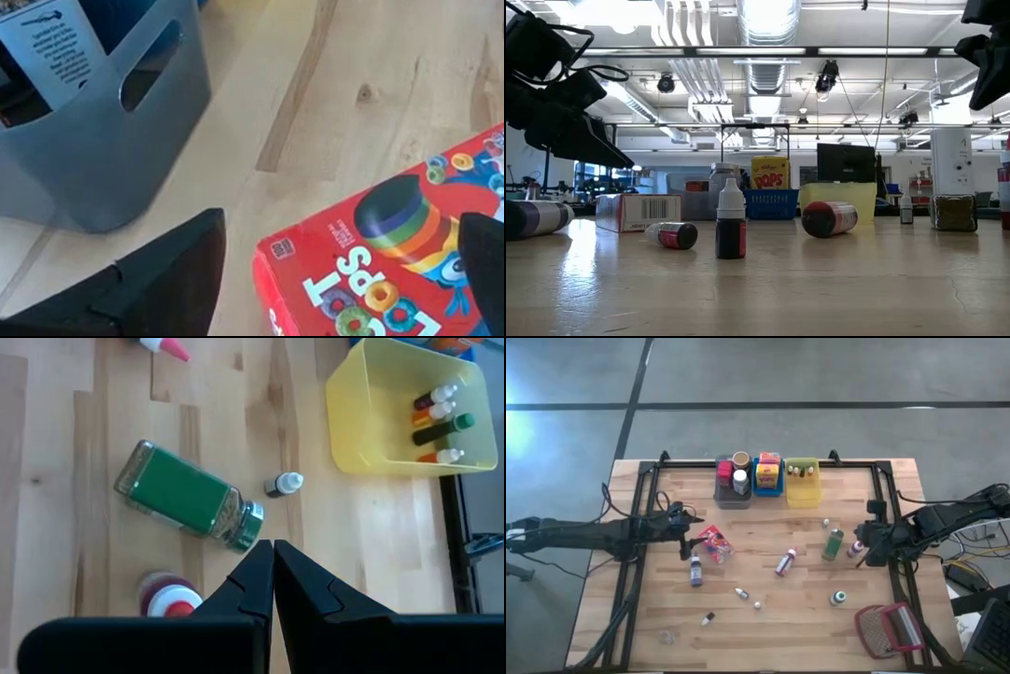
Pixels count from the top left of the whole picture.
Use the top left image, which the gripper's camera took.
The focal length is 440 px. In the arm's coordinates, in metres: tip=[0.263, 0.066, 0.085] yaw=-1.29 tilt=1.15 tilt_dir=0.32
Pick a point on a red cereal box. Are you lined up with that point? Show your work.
Red cereal box: at (447, 263)
Going straight down, the gripper lands at: (349, 311)
Error right in the image ≈ 0.034 m
Error up in the image ≈ 0.013 m
Image right, in the arm's axes = (cos(yaw), sin(yaw)) = (cos(-1.29), sin(-1.29)) = (0.277, -0.961)
Image up, in the arm's axes = (-sin(yaw), cos(yaw)) = (0.961, 0.277)
Move = error right * image right + error up * image up = 0.034 * (0.277, -0.961) + 0.013 * (0.961, 0.277) = (0.022, -0.029) m
Target = tip + move = (0.263, 0.066) + (0.022, -0.029) = (0.285, 0.037) m
Distance to move = sqrt(0.022^2 + (-0.029)^2) = 0.036 m
Lined up (within 0.02 m)? 0.036 >= 0.02, so no
